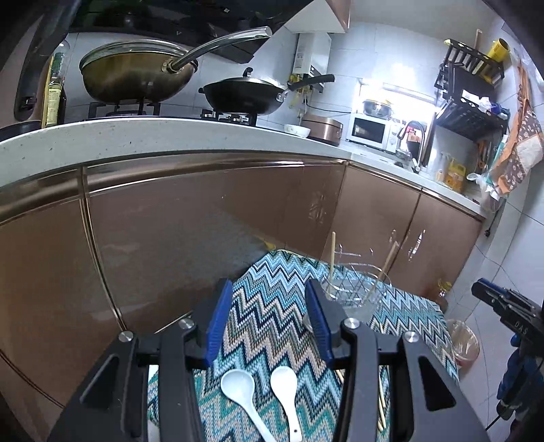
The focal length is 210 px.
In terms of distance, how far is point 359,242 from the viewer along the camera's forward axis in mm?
1155

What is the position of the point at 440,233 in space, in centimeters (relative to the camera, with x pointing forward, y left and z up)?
(85.6, -93.2, -2.3)

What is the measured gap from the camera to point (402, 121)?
1.23 metres

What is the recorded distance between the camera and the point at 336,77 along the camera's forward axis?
1.36 metres

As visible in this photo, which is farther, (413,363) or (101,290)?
(101,290)

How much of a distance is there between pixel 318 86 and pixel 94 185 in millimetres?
1680

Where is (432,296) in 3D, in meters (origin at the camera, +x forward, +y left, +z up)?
(0.874, -0.933, -0.387)

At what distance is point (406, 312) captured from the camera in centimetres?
44.1

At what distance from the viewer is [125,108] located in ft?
1.25

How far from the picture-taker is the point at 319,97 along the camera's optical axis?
4.881 feet

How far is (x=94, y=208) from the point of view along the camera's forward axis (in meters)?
0.18

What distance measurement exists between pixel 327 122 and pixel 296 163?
3.270 ft

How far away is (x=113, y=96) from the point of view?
0.30 metres

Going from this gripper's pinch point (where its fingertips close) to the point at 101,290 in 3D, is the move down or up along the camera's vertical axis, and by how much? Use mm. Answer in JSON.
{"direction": "down", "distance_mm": 50}

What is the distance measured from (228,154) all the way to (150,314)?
0.31m

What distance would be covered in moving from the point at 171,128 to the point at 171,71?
23.8 cm

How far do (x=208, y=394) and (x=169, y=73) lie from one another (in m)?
0.60

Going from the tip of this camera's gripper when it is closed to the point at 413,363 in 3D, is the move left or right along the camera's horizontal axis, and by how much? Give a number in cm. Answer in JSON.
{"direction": "right", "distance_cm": 5.2}

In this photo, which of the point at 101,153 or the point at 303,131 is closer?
the point at 101,153

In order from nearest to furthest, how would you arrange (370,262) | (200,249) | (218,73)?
(200,249) → (218,73) → (370,262)

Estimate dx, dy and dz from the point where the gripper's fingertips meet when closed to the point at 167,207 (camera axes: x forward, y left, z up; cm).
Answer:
(14.3, 14.5, 6.6)

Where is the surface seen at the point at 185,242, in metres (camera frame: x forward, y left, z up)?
(0.329, 0.140, -0.023)

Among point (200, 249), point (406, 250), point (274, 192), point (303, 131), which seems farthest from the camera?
point (303, 131)

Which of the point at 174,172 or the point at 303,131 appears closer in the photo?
the point at 174,172

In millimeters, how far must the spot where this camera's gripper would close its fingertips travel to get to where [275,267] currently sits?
435

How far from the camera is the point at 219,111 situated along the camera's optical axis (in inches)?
26.17

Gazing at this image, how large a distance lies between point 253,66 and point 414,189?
1.13 metres
